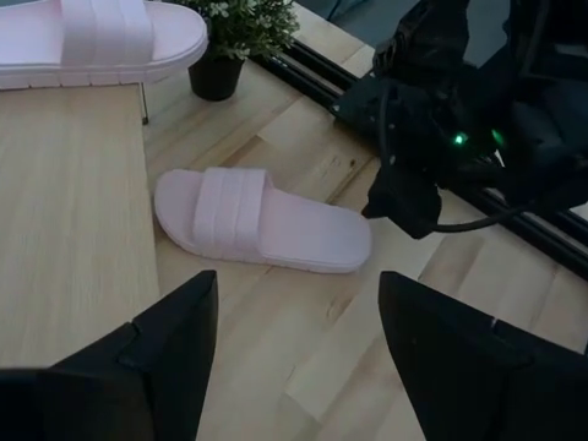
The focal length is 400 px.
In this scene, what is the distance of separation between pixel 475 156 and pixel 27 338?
0.379m

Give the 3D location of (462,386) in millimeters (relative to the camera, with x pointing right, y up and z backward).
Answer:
(30, -30, -72)

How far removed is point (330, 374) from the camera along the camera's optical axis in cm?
40.7

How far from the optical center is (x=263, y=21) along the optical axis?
443mm

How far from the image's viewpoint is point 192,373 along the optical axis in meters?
0.080

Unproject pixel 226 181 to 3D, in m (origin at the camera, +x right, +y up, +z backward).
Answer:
(-0.075, 0.042, -0.434)

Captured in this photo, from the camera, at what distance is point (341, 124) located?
0.591m

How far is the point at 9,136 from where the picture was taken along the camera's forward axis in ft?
1.009

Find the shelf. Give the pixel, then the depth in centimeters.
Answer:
[16, 233], 26.9 centimeters

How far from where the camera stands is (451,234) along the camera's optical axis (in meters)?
0.533

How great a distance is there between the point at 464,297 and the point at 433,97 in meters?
0.245

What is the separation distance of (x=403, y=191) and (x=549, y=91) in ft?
0.414

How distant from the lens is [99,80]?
33.9cm

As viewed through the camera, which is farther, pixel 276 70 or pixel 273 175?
pixel 276 70

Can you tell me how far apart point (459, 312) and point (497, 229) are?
1.742 feet

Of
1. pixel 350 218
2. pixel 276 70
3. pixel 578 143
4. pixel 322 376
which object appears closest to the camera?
pixel 578 143

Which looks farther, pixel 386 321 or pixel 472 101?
pixel 472 101

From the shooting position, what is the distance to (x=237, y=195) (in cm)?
42.5
